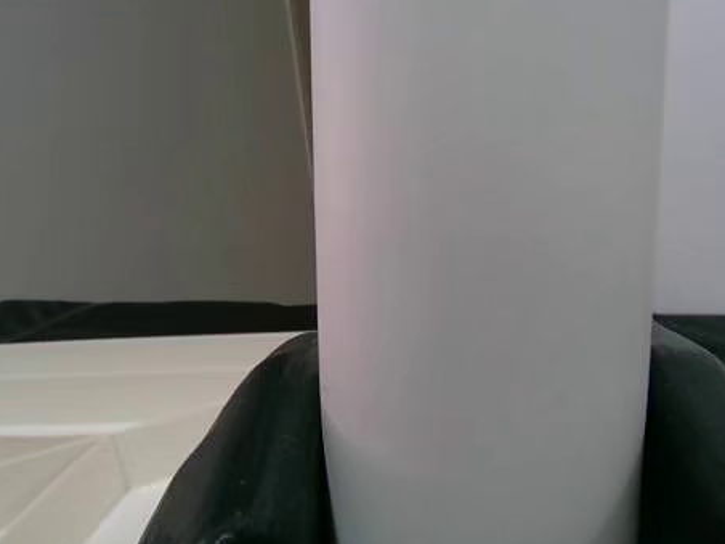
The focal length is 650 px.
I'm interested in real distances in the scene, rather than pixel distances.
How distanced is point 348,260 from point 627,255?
27 mm

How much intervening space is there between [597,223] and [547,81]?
14 mm

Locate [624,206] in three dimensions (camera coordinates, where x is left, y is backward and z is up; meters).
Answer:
(-0.025, -0.060, 0.006)

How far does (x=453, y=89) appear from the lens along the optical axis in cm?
5.9

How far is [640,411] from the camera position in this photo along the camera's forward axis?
6.4 centimetres

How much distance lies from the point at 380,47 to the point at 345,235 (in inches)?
0.70

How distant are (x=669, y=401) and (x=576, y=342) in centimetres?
1.3

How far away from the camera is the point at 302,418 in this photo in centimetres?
6.9

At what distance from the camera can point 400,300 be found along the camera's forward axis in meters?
0.061

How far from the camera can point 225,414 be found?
0.068 metres

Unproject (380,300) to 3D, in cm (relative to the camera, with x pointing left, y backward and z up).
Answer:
(-0.2, -6.2, -0.3)

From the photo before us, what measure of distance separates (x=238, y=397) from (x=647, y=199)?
4.6 cm

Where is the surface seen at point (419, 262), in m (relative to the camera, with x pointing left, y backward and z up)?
(-0.005, -0.060, 0.001)

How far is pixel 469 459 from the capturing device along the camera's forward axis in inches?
2.35

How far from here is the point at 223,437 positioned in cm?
6.4

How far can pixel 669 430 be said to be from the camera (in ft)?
0.203

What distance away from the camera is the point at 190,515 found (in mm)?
58
